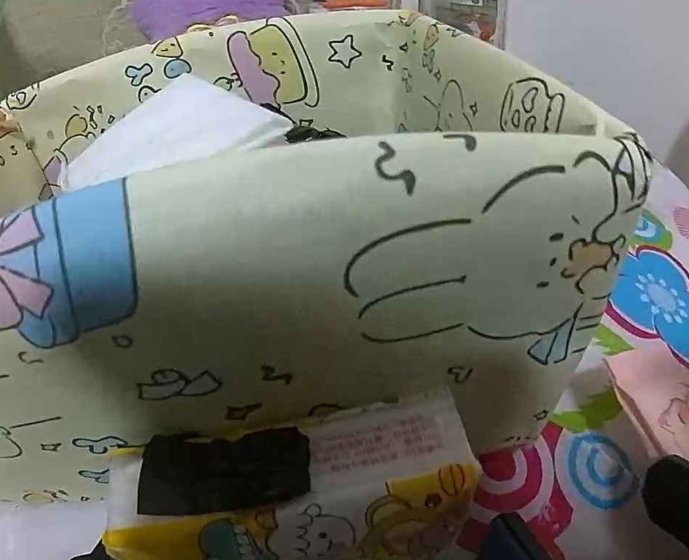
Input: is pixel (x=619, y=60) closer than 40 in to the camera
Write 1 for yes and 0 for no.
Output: 1
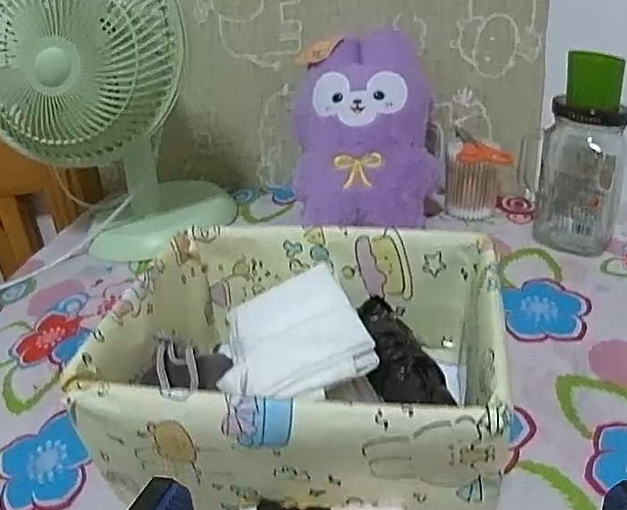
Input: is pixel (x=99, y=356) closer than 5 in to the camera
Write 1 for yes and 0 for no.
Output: 0
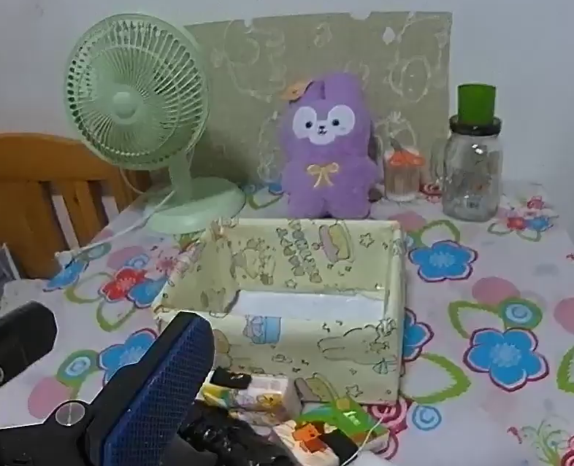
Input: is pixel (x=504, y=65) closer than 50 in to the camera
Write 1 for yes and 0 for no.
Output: 1
